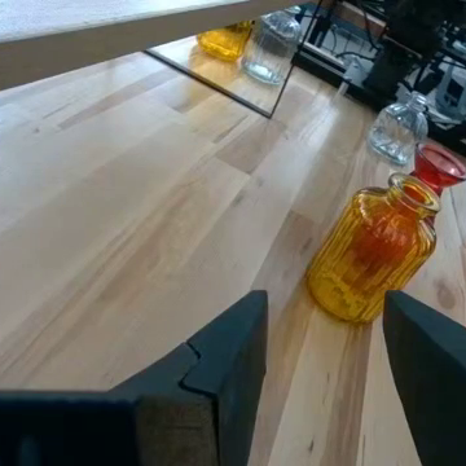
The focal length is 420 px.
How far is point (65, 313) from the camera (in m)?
0.206
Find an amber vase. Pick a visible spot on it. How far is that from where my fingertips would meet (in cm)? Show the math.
Where the fingertips would meet: pixel (333, 309), depth ~ 11.0 cm
Amber vase: pixel (378, 246), depth ~ 24.9 cm
Forward = object depth - fingertip depth = 24.9 - 11.0 = 13.9 cm
Right of the fingertips ~ 4.0 cm
Down from the fingertips ~ -1.3 cm
Distance = sqrt(forward**2 + right**2 + down**2) = sqrt(13.9**2 + 4.0**2 + (-1.3)**2) = 14.5 cm
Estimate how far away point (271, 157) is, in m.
0.414
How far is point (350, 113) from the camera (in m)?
0.616
